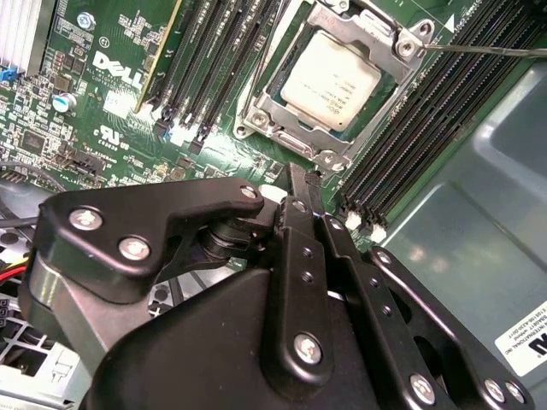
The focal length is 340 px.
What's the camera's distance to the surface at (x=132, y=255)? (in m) 0.067 metres
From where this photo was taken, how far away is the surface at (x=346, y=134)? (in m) 0.195 metres
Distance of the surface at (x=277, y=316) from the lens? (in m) 0.069 metres
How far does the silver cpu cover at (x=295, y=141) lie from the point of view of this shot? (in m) 0.194 metres
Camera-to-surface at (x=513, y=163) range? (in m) 0.170 metres
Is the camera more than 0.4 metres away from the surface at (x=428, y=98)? No
